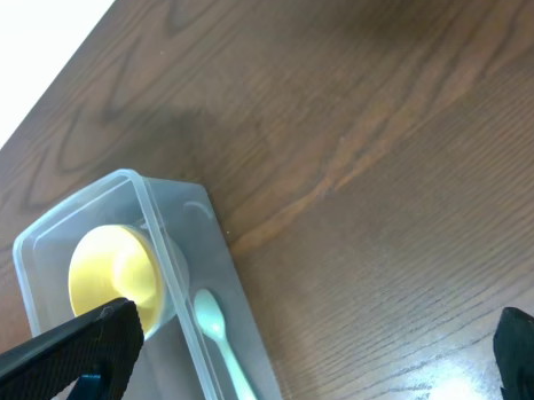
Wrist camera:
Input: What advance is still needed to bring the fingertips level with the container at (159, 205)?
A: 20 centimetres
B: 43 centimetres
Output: A
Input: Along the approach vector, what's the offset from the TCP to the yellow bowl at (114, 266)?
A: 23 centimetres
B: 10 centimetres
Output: A
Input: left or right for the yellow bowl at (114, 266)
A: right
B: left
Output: B
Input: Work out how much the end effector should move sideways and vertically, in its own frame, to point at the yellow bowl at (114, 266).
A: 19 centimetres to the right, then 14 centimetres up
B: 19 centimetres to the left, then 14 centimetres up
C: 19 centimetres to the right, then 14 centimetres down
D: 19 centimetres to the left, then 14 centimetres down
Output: D
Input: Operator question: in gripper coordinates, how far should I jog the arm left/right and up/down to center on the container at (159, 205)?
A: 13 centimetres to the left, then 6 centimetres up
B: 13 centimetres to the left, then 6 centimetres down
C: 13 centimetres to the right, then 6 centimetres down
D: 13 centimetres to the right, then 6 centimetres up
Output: B
